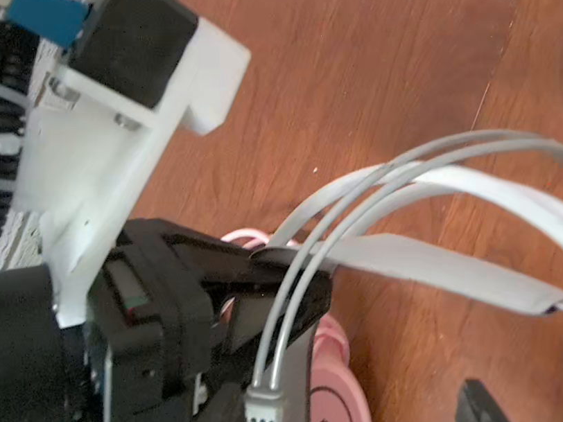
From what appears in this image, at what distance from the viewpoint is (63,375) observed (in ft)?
0.47

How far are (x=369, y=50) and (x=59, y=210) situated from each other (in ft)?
0.98

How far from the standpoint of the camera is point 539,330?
10.17 inches

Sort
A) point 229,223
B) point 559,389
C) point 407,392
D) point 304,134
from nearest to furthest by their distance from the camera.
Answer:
point 559,389
point 407,392
point 304,134
point 229,223

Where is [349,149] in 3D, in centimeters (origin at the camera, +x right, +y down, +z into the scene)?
(5.7, -4.8, 37.7)

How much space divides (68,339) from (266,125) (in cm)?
32.8

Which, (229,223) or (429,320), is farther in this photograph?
(229,223)

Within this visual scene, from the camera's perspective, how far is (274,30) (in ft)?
1.55

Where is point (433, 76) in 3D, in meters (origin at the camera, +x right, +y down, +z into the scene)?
(0.115, -0.096, 0.333)

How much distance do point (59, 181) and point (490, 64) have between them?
27.6cm

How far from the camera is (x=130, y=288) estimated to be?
0.476 ft

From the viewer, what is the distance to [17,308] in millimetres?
146

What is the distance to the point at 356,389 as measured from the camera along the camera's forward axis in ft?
1.02

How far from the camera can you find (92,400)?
146mm

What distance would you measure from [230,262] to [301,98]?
27.5 cm

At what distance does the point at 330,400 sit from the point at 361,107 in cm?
20.5

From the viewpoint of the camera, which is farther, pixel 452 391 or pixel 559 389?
pixel 452 391

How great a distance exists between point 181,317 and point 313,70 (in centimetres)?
32.9

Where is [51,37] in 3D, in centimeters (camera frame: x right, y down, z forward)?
(-6.1, -4.5, 13.2)

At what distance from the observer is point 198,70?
0.14 m

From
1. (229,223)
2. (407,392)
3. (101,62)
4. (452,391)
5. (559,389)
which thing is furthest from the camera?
(229,223)

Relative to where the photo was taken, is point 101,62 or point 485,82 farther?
point 485,82

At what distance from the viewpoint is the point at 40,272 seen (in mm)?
157
